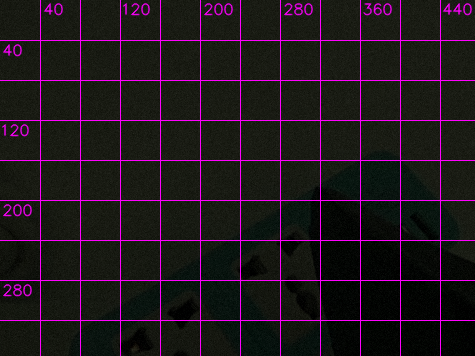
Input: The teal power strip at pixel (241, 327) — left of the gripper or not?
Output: No.
